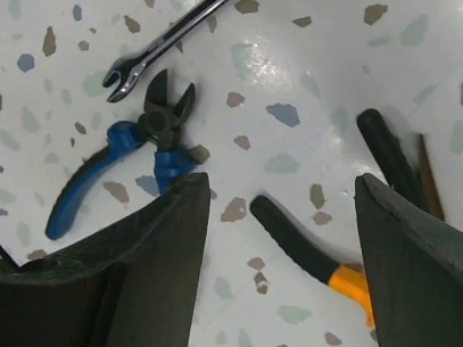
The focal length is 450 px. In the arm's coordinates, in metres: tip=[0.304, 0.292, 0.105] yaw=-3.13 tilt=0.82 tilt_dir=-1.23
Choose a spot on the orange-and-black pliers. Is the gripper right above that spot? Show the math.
Orange-and-black pliers: pixel (341, 279)
Spot straight below the gripper: (339, 142)
Gap right in the image ≈ 0.005 m
Gap up in the image ≈ -0.068 m
Image right, in the arm's axes = (cos(yaw), sin(yaw)) = (cos(-3.13), sin(-3.13)) = (-1.000, -0.012)
Image up, in the arm's axes = (-sin(yaw), cos(yaw)) = (0.012, -1.000)
Move = gap right × image right + gap up × image up = 0.005 × (-1.000, -0.012) + (-0.068) × (0.012, -1.000) = (-0.006, 0.068) m
Goal = tip + move = (0.304, 0.292) + (-0.006, 0.068) = (0.298, 0.360) m
Distance to move = √((-0.006)² + 0.068²) = 0.068 m
Lined up (within 0.02 m)? 0.068 ≥ 0.02, so no
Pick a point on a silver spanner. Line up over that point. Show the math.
Silver spanner: pixel (130, 66)
Spot straight below the gripper: (339, 142)
Gap right in the image ≈ -0.126 m
Gap up in the image ≈ 0.041 m
Image right, in the arm's axes = (cos(yaw), sin(yaw)) = (cos(-3.13), sin(-3.13)) = (-1.000, -0.012)
Image up, in the arm's axes = (-sin(yaw), cos(yaw)) = (0.012, -1.000)
Move = gap right × image right + gap up × image up = -0.126 × (-1.000, -0.012) + 0.041 × (0.012, -1.000) = (0.126, -0.039) m
Goal = tip + move = (0.304, 0.292) + (0.126, -0.039) = (0.430, 0.253) m
Distance to move = √(0.126² + (-0.039)²) = 0.132 m
Lined up to begin with (within 0.02 m)? 0.132 ≥ 0.02, so no
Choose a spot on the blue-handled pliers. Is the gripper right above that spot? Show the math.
Blue-handled pliers: pixel (159, 123)
Spot straight below the gripper: (339, 142)
Gap right in the image ≈ -0.099 m
Gap up in the image ≈ 0.009 m
Image right, in the arm's axes = (cos(yaw), sin(yaw)) = (cos(-3.13), sin(-3.13)) = (-1.000, -0.012)
Image up, in the arm's axes = (-sin(yaw), cos(yaw)) = (0.012, -1.000)
Move = gap right × image right + gap up × image up = -0.099 × (-1.000, -0.012) + 0.009 × (0.012, -1.000) = (0.099, -0.008) m
Goal = tip + move = (0.304, 0.292) + (0.099, -0.008) = (0.403, 0.284) m
Distance to move = √(0.099² + (-0.008)²) = 0.099 m
Lined up (within 0.02 m)? 0.099 ≥ 0.02, so no
